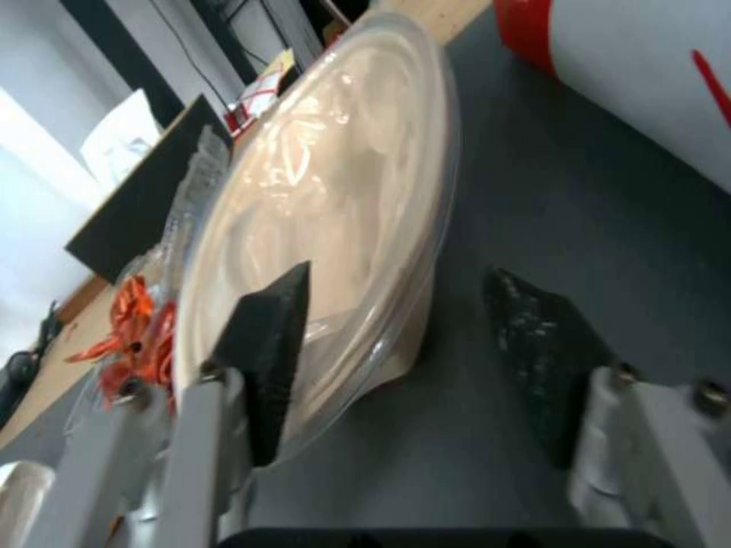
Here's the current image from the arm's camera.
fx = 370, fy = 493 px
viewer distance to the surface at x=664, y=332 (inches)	4.9
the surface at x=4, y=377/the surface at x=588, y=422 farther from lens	surface at x=4, y=377
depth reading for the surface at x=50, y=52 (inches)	23.9
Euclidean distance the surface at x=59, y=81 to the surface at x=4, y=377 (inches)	14.4
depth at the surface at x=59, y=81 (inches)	23.8
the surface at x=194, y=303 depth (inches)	6.8
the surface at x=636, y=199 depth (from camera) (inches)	6.0
